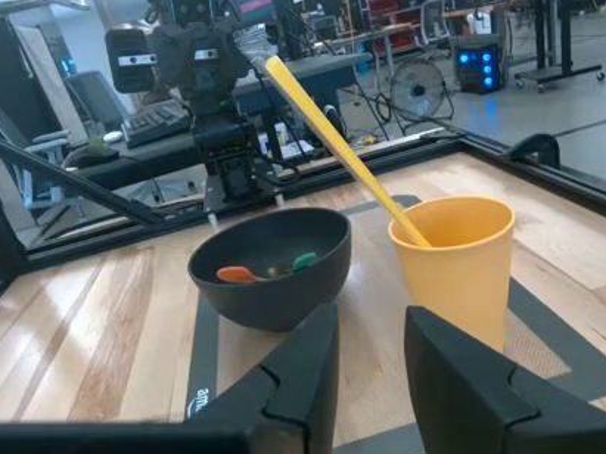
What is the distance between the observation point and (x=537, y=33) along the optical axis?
4647 mm

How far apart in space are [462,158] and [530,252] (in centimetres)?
32.4

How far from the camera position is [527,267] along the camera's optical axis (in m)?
0.42

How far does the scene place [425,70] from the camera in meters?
4.50

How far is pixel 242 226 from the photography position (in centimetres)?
48.8

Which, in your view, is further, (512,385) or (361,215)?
(361,215)

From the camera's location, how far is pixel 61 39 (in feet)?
12.99

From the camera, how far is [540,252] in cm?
43.6

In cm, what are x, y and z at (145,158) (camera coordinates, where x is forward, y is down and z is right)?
(107.0, -14.8, -34.3)

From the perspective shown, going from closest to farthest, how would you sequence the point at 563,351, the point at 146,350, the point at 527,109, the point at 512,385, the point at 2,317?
the point at 512,385 < the point at 563,351 < the point at 146,350 < the point at 2,317 < the point at 527,109

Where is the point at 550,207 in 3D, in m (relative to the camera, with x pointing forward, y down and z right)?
(0.515, -0.022, 0.273)

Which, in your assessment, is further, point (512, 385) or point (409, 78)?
point (409, 78)

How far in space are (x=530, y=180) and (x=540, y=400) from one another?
596mm

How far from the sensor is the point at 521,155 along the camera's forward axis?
62.9cm

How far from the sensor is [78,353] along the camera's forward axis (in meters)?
0.48

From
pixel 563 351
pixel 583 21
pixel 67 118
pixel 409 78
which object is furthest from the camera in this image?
pixel 583 21

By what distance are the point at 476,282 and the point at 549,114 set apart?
4.05 metres

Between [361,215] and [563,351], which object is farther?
[361,215]

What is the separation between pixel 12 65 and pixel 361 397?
3.58 meters

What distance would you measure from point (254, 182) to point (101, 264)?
250 millimetres

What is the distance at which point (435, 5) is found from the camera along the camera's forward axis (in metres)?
4.82

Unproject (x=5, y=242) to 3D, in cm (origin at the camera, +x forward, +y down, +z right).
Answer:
(71.9, 2.3, -43.4)

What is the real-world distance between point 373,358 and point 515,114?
4.15 m
